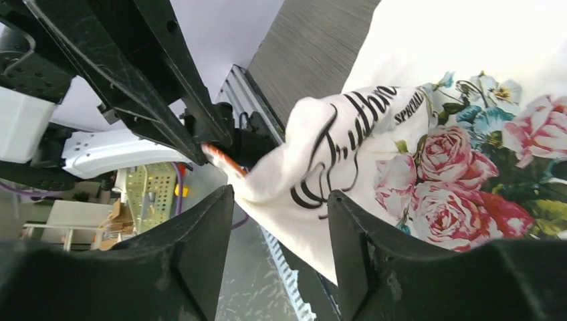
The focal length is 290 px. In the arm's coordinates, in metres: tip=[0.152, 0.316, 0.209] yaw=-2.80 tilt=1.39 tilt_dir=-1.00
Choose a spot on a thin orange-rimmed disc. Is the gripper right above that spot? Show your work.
Thin orange-rimmed disc: pixel (219, 160)
Going straight down, the gripper lands at: (446, 231)
Error right in the image ~ -0.055 m
Error up in the image ~ 0.034 m
Image right, in the arm's axes = (cos(yaw), sin(yaw)) = (cos(-2.80), sin(-2.80)) = (-0.942, -0.335)
Image up, in the arm's axes = (-sin(yaw), cos(yaw)) = (0.335, -0.942)
Move = error right * image right + error up * image up = -0.055 * (-0.942, -0.335) + 0.034 * (0.335, -0.942) = (0.063, -0.014) m
Target = tip + move = (0.152, 0.316) + (0.063, -0.014) = (0.215, 0.302) m
Distance to move = sqrt(0.063**2 + (-0.014)**2) = 0.065 m
Lined up (within 0.02 m)? 0.065 >= 0.02, so no
